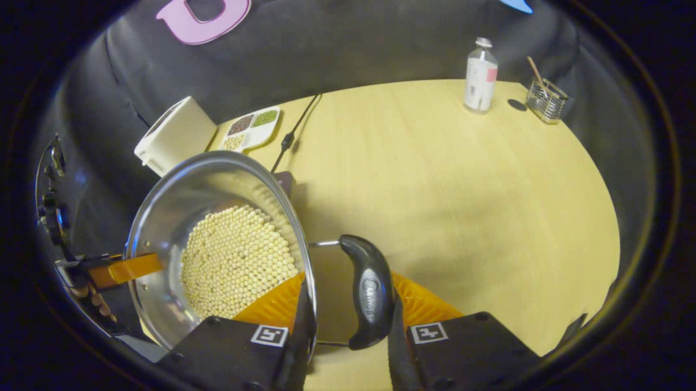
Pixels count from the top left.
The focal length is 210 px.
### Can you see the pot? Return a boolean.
True

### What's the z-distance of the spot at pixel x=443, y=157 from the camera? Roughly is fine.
30 cm or so.

